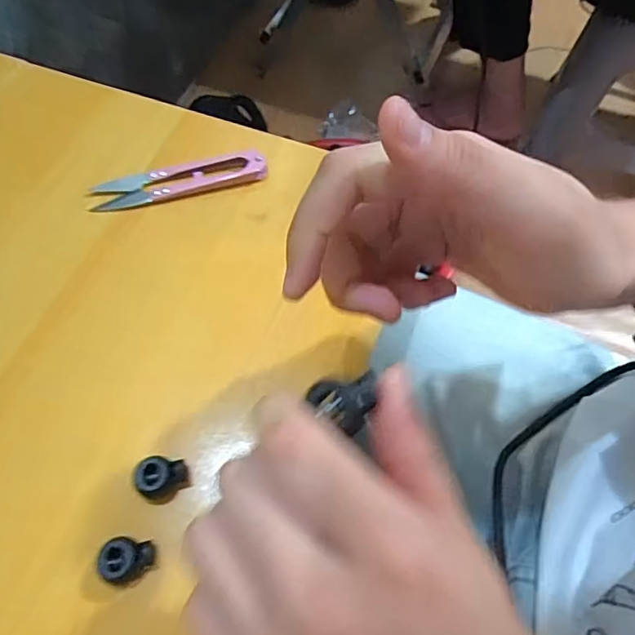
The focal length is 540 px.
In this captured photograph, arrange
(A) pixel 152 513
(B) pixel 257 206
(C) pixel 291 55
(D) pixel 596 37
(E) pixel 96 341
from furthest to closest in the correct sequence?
(C) pixel 291 55 → (D) pixel 596 37 → (B) pixel 257 206 → (E) pixel 96 341 → (A) pixel 152 513

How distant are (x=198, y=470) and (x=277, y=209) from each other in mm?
150

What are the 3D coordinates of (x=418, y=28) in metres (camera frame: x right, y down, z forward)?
(0.223, -0.639, 1.193)

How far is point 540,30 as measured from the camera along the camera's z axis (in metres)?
1.303

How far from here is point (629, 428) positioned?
0.896ft

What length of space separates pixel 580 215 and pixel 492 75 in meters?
0.925

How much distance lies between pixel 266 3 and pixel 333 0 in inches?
6.42

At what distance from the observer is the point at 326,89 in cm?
109.8

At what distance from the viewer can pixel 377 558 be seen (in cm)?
12.2

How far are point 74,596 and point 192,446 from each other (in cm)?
7.3

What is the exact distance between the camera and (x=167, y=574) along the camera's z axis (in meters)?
0.221

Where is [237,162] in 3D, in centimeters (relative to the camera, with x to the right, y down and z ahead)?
(-4.7, -9.2, 31.9)

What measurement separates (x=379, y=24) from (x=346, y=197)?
3.250 feet

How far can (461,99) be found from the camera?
0.988m

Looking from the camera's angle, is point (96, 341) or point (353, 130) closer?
point (96, 341)

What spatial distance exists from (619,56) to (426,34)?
18.47 inches

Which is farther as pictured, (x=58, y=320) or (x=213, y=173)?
(x=213, y=173)

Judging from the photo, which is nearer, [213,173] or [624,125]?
[213,173]

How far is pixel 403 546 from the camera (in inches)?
4.93

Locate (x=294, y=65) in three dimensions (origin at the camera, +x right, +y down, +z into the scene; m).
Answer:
(-0.045, -0.490, 1.048)

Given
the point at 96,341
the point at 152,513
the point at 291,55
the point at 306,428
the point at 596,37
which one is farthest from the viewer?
the point at 291,55

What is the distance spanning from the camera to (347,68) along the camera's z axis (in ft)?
3.500

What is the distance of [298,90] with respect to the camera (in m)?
1.091
